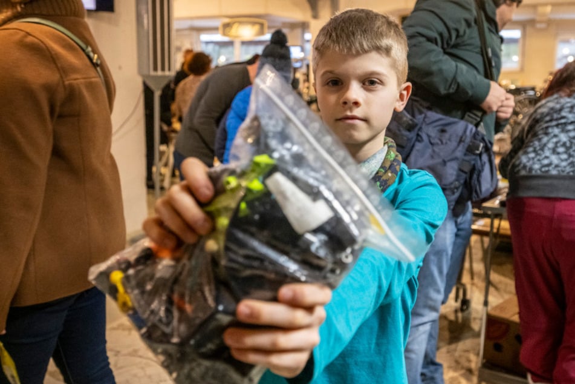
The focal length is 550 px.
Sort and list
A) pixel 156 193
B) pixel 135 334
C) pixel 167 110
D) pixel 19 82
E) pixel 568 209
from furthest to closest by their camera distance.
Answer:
pixel 167 110 > pixel 156 193 > pixel 135 334 > pixel 568 209 > pixel 19 82

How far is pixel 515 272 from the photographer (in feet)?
6.78

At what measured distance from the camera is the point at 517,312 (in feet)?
8.22

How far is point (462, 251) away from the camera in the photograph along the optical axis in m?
2.16

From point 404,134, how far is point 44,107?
1.07 meters

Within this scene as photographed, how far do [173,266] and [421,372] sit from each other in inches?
72.4

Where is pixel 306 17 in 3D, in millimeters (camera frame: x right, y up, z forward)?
(351, 3155, 10000)

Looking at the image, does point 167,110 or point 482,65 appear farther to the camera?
point 167,110

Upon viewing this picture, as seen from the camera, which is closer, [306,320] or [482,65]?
[306,320]

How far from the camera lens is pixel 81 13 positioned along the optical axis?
4.50 ft

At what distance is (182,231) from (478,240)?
4.97m

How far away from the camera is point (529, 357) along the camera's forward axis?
203cm

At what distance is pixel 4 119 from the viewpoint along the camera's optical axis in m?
1.11

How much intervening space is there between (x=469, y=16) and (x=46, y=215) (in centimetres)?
145

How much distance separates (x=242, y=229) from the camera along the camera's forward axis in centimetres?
45

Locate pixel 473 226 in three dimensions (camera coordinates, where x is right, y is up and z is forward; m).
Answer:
(1.19, -0.22, 3.54)

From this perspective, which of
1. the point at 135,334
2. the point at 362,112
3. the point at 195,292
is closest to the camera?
the point at 195,292

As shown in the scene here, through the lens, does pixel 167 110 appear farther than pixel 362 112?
Yes

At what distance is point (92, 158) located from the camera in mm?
1321

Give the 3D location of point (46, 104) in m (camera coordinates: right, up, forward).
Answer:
(-0.51, 0.19, 1.17)

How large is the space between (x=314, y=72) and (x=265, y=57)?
56.1 inches

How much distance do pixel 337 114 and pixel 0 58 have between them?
28.6 inches

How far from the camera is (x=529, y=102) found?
2.64 meters
